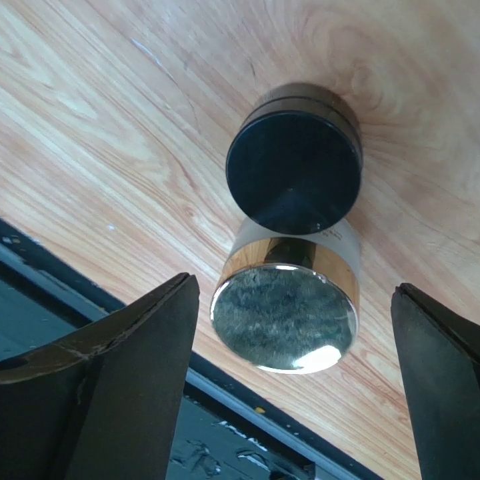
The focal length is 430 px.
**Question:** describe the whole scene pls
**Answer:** Looking down at a light wood-grain surface with two round containers close together between dark gripper fingers. One is black with a flat top, the other is pale with a mirror-like gold lid. A dark, scuffed edge runs diagonally across the lower left.

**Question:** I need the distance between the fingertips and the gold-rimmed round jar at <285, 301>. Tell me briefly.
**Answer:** About 0.6 centimetres from the gold-rimmed round jar at <285, 301>.

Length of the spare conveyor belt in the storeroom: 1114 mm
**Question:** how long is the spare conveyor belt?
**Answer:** 1114 mm

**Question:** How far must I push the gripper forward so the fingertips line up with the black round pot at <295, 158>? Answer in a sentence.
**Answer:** That'd be 2.5 centimetres.

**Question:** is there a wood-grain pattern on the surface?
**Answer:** yes, there is

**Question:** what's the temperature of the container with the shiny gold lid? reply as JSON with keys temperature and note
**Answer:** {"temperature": null, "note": "can't tell from a photo"}

